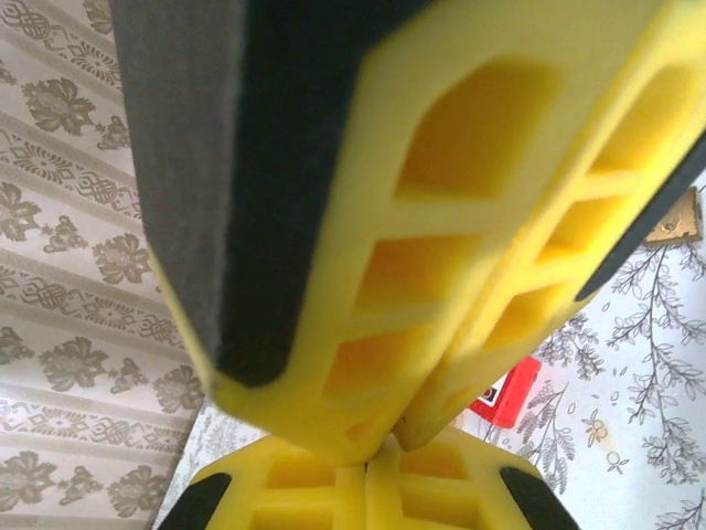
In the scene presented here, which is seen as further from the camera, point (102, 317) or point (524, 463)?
point (102, 317)

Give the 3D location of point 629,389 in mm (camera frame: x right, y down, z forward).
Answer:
(142, 64, 222)

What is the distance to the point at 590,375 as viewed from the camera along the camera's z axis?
238mm

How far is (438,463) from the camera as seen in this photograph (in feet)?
0.236

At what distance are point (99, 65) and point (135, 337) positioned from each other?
1.139ft

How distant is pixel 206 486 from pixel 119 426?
0.605 m

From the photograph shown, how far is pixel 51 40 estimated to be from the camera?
0.500m

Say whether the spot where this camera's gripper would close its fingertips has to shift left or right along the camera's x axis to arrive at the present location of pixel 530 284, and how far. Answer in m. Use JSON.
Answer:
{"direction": "right", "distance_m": 0.019}

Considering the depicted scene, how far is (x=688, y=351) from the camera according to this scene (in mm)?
210

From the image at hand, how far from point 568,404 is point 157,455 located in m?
0.560

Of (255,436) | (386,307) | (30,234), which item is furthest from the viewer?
(30,234)

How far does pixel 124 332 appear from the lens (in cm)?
55.9

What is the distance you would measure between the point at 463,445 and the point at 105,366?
1.952ft

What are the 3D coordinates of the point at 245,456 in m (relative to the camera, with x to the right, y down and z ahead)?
(-0.018, 0.031, 0.069)

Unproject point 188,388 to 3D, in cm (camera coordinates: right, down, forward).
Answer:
(-24.2, 17.5, 61.3)

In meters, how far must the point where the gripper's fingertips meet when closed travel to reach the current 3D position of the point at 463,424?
0.214

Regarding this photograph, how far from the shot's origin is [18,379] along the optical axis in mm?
496

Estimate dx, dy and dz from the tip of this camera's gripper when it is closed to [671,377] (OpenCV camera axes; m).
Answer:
(0.154, 0.021, 0.117)

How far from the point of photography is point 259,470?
65mm

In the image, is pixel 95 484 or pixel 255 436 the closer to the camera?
pixel 255 436

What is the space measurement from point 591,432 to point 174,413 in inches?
21.60

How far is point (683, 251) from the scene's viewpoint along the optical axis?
0.228m

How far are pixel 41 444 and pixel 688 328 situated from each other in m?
0.649

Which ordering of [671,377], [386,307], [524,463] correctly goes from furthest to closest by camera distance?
[671,377] > [524,463] > [386,307]

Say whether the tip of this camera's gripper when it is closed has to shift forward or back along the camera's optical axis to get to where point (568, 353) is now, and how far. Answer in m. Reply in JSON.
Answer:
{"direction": "forward", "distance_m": 0.158}

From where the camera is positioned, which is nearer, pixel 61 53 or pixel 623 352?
pixel 623 352

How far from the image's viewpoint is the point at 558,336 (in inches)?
10.24
